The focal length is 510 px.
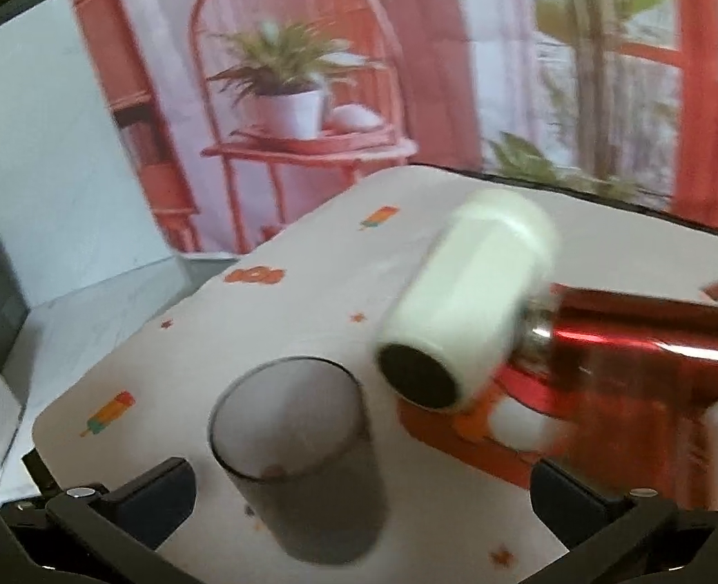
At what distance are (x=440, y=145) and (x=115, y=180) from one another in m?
1.150

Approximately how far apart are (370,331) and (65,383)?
1215 millimetres

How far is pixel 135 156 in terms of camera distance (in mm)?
1093

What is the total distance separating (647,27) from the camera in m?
0.494

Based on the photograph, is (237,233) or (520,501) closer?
(520,501)

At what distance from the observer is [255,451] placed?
0.215 m

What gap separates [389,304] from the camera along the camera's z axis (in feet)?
1.335

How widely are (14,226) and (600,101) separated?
5.719ft

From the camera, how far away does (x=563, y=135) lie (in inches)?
25.50

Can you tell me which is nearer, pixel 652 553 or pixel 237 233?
pixel 652 553

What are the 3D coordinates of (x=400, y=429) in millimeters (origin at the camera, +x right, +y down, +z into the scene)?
(25, 83, 304)

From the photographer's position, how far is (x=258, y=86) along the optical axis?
0.839 m

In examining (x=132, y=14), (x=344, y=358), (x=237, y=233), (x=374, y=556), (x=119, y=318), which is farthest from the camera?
(x=119, y=318)

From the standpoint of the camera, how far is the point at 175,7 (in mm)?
798

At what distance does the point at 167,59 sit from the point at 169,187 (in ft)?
1.036

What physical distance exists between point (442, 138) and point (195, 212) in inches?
24.37

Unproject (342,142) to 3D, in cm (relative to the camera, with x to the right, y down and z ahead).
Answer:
(-2.9, -24.9, 83.2)

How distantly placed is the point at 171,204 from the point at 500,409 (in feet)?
3.377

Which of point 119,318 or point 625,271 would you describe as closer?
point 625,271

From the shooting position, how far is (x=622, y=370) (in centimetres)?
24.0

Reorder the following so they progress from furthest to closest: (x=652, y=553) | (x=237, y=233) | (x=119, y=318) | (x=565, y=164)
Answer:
(x=119, y=318)
(x=237, y=233)
(x=565, y=164)
(x=652, y=553)

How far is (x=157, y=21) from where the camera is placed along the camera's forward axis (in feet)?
2.729

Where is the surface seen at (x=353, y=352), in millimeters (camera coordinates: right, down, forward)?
(-4, 44, 369)
